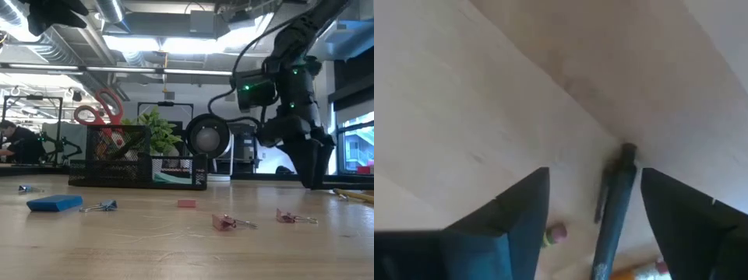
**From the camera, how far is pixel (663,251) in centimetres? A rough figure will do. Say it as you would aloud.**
nine centimetres

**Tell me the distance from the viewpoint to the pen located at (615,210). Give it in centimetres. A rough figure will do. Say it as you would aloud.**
eleven centimetres

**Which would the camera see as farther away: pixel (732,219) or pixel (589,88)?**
pixel (589,88)

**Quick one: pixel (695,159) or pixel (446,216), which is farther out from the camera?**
pixel (446,216)

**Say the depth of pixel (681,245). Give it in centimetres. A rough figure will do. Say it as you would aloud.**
seven centimetres

